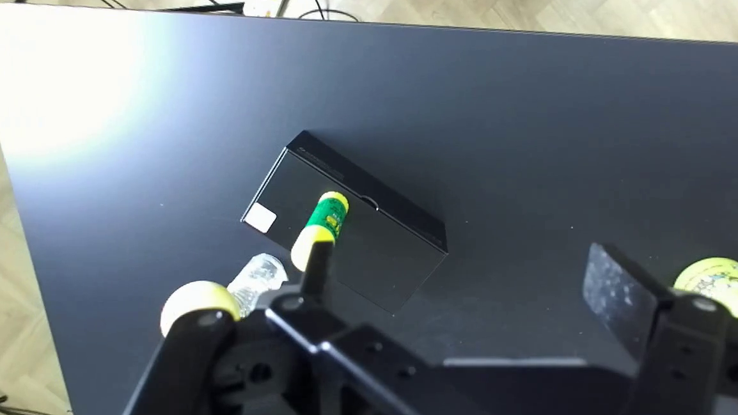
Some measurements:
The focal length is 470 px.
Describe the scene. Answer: A dark tabletop holds a black box with a green and yellow glue-stick-like tube on top of it. Nearby are a pale yellow rounded object, a clear plastic-looking item and, at the right edge, a yellow-green round object. Black gripper parts are in the foreground, and a light wood floor shows beyond the table.
What's the distance to the point at pixel [719, 282] from the camera position? Give it in inches. Roughly is fine. Digits only. Answer: 20
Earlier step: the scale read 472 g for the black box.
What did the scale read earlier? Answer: 472 g
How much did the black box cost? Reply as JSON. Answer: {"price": null, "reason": "The photo doesn't show what the box cost."}
